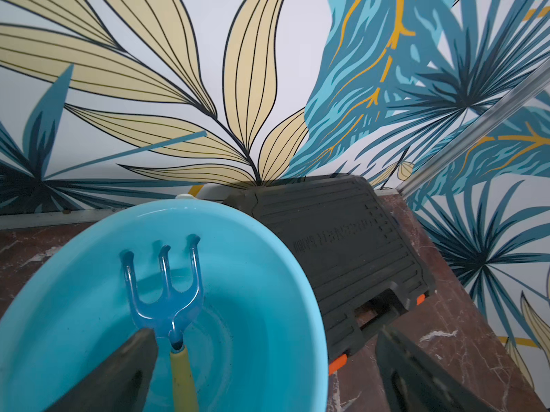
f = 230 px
Input: I need to know which is nearer the camera, the point at (164, 194) or the blue fork-rake at pixel (165, 285).
Output: The blue fork-rake at pixel (165, 285) is the nearer one.
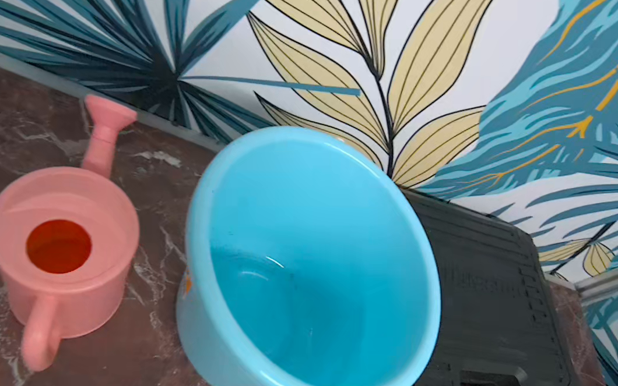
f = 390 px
Input: I need to know which is nearer the camera, the point at (277, 302) or the pink watering can at pixel (64, 253).
Output: The pink watering can at pixel (64, 253) is the nearer one.
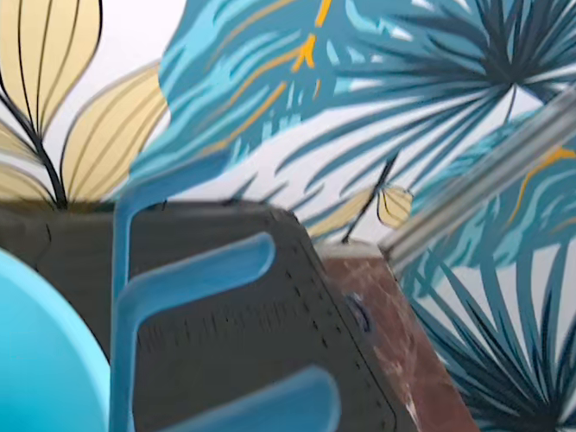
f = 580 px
Input: I need to know which is nearer the camera, the point at (207, 32) or the point at (440, 338).
Output: The point at (207, 32) is the nearer one.
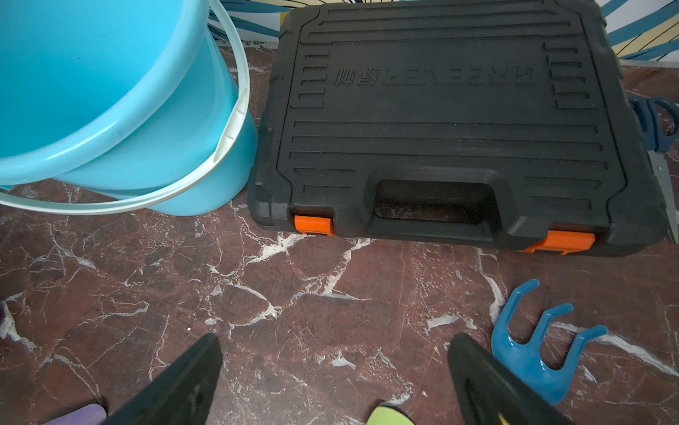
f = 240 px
Input: I need to know which is nearer the camera, the point at (388, 155) or the point at (434, 39).
Output: The point at (388, 155) is the nearer one.
